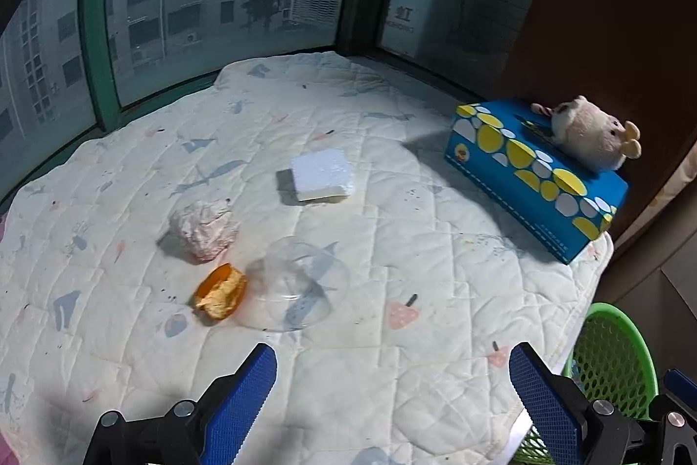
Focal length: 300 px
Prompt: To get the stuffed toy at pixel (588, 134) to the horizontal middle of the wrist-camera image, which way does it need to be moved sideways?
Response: left

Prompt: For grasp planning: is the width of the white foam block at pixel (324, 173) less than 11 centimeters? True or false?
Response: true

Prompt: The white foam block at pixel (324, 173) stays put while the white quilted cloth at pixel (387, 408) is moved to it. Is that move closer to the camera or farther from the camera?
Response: farther

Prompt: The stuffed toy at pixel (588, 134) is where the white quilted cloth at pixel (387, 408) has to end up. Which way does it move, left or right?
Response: right

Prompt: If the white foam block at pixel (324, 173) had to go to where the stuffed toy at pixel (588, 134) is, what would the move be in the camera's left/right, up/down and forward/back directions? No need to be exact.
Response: right by 29 centimeters; up by 5 centimeters; back by 3 centimeters

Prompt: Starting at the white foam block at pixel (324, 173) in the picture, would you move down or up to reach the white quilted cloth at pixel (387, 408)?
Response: down

